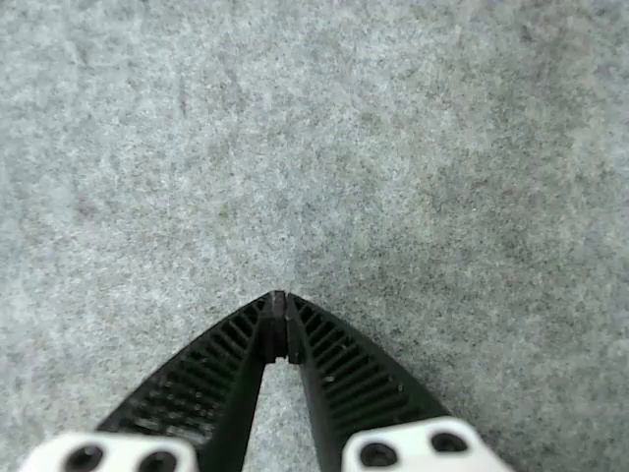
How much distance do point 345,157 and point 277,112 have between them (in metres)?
0.026

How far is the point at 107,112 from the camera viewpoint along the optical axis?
149 mm

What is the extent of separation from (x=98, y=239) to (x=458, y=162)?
11.5cm

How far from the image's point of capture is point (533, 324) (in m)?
0.127

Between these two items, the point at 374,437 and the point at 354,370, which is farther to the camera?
the point at 354,370

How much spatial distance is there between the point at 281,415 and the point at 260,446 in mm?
11

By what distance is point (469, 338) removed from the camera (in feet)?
0.421

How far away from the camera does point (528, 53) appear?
133 millimetres

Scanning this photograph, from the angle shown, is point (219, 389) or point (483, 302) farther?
point (483, 302)

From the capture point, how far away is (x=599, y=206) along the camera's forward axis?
0.418ft

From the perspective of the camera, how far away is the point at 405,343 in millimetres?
130

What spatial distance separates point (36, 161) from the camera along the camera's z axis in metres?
0.151

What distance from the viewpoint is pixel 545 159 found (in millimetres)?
130

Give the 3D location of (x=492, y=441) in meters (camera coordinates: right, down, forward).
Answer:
(0.052, 0.058, 0.124)

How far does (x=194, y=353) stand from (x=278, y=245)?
4.7 centimetres

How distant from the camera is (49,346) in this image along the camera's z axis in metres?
0.145

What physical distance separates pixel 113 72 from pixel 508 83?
125 mm

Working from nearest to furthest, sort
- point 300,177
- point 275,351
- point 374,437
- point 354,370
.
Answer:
point 374,437 < point 354,370 < point 275,351 < point 300,177

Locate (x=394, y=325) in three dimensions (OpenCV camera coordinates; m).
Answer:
(0.027, 0.027, 0.131)

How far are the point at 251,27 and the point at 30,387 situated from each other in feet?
0.447

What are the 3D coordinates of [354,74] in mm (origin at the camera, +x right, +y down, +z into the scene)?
(16, -49, 139)

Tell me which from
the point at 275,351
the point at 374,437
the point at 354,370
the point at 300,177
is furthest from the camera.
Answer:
the point at 300,177
